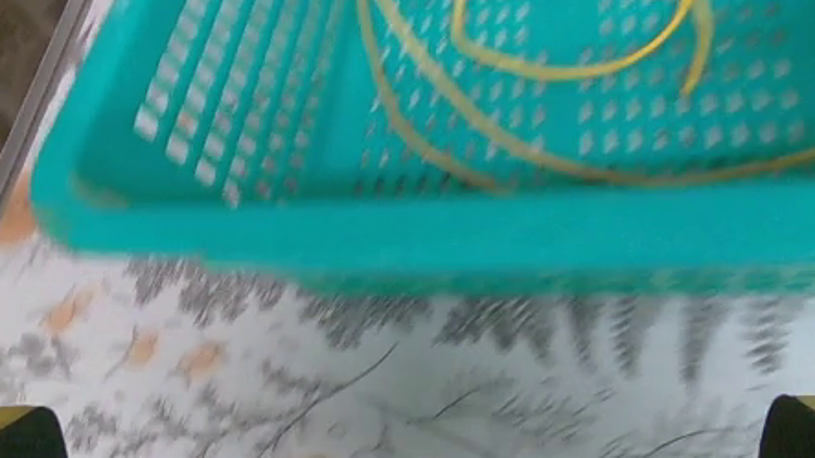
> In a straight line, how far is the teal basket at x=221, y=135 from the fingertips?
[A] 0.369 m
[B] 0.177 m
B
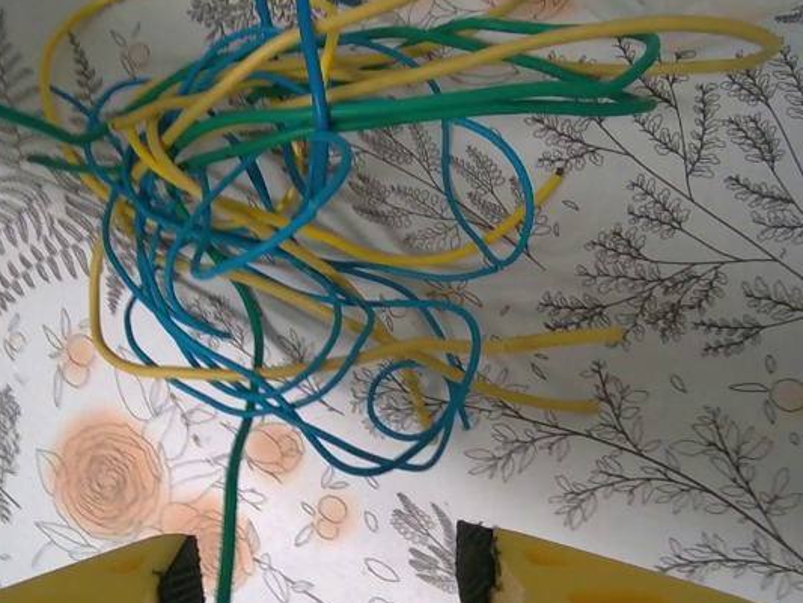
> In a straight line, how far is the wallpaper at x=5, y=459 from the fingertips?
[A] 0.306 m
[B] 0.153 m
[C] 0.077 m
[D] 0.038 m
B
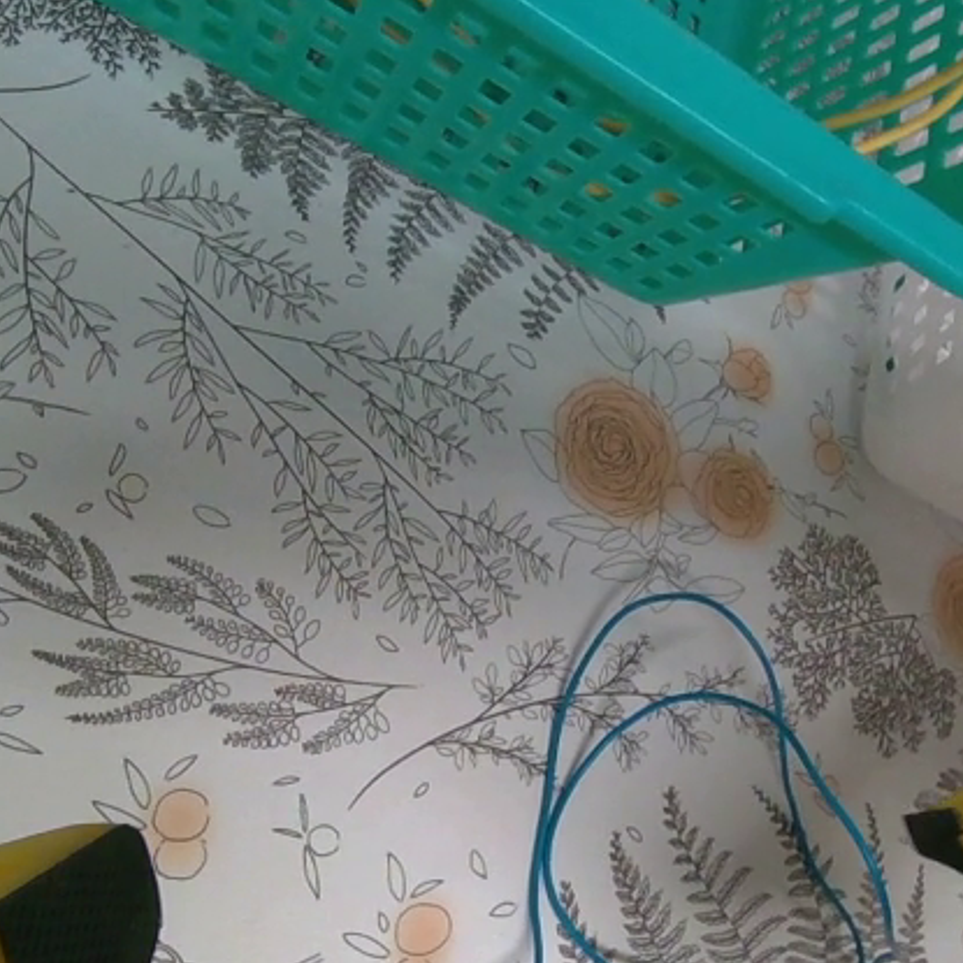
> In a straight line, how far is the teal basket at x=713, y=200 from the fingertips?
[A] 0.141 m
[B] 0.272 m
A
